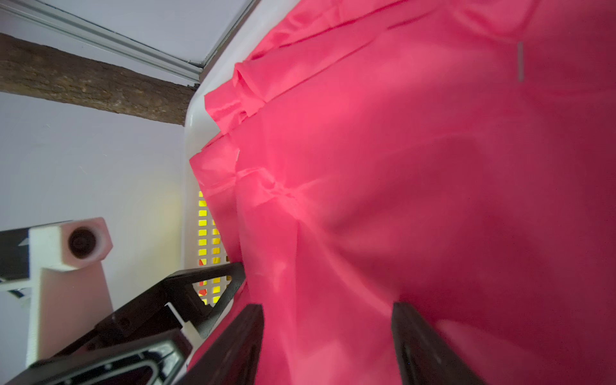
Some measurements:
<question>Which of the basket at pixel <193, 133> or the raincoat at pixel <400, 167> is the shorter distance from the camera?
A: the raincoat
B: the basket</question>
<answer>A: the raincoat</answer>
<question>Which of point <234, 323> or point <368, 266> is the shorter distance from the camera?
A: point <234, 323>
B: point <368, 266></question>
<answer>A: point <234, 323></answer>
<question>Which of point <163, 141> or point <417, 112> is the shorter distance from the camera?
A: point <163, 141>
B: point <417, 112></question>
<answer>B: point <417, 112></answer>
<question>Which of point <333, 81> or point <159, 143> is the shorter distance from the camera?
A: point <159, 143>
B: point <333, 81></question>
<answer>B: point <333, 81></answer>
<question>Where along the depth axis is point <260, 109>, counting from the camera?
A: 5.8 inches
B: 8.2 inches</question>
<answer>A: 5.8 inches</answer>
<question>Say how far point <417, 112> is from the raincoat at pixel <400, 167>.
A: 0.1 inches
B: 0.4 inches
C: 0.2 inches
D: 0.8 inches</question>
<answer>D: 0.8 inches</answer>
